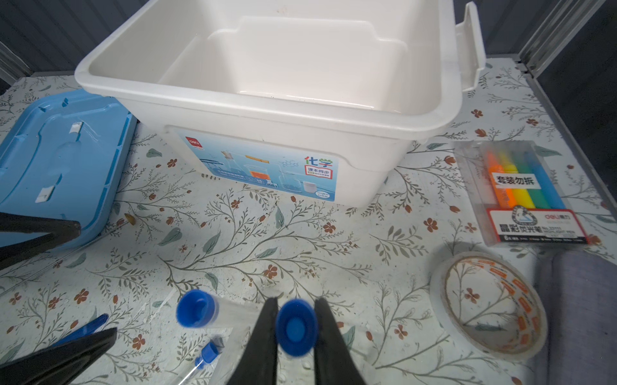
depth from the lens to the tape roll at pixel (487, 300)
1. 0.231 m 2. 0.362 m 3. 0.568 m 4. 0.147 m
1
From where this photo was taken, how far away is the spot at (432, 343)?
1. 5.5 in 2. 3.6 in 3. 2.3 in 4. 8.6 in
4
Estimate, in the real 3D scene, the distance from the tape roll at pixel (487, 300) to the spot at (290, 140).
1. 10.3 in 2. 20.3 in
1
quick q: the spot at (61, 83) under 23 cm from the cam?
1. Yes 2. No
2
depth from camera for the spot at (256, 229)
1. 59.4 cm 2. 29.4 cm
2
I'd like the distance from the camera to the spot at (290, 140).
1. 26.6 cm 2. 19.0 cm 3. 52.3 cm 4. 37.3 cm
2
